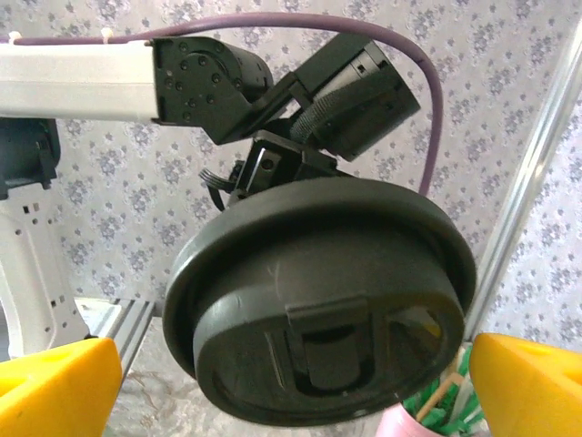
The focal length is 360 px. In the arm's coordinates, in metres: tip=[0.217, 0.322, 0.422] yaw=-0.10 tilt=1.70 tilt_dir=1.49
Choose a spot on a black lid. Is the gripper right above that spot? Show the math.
Black lid: pixel (318, 301)
Spot straight below the gripper: (296, 353)
Offset right in the image ≈ 0.000 m
Offset up in the image ≈ -0.017 m (measured in the arm's xy plane; from this camera angle, the point appears above the landing spot)
Image right, in the arm's axes = (cos(yaw), sin(yaw)) = (cos(-0.10), sin(-0.10)) = (0.995, -0.100)
Image up, in the arm's axes = (-sin(yaw), cos(yaw)) = (0.100, 0.995)
Move = offset right × image right + offset up × image up = 0.000 × (0.995, -0.100) + (-0.017) × (0.100, 0.995) = (-0.002, -0.017) m
New position = tip + move = (0.217, 0.322) + (-0.002, -0.017) = (0.215, 0.305) m
Length of the move = √((-0.002)² + (-0.017)²) = 0.017 m
Lined up (within 0.02 m)? 0.017 < 0.02, so yes
